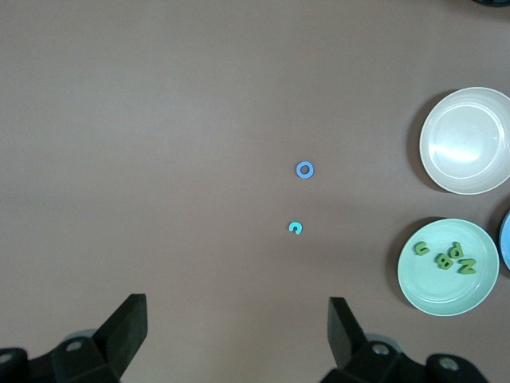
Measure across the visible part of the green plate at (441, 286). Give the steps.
Actual size ≈ 19.8 cm
Edges: (448, 219), (448, 315)
Apparent size = 315 − 219 = 96 px
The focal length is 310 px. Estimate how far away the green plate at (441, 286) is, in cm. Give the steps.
Distance = focal length × actual size / apparent size = 310 × 19.8 / 96 = 63.9 cm
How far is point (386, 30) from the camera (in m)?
0.571
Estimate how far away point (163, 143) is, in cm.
59.5
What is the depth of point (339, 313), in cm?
13.1
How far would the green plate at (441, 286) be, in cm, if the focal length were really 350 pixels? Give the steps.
Distance = focal length × actual size / apparent size = 350 × 19.8 / 96 = 72.2 cm
